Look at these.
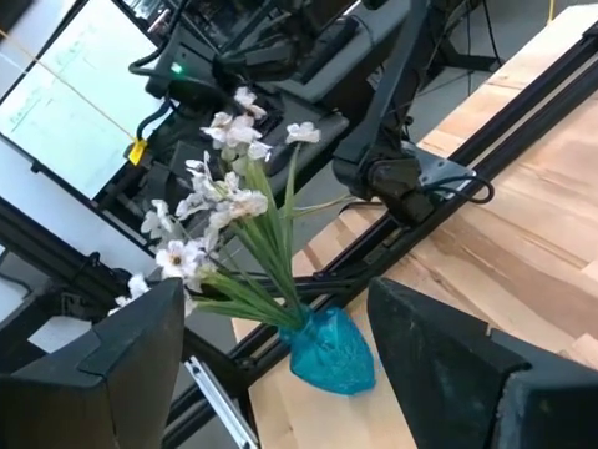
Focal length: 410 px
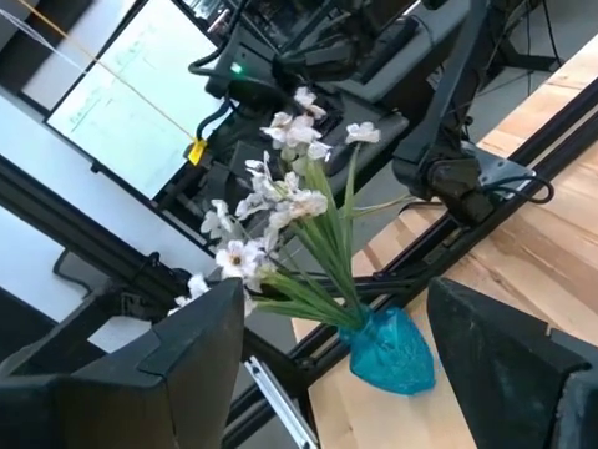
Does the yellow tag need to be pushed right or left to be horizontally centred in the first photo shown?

right

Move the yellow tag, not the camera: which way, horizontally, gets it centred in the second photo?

right

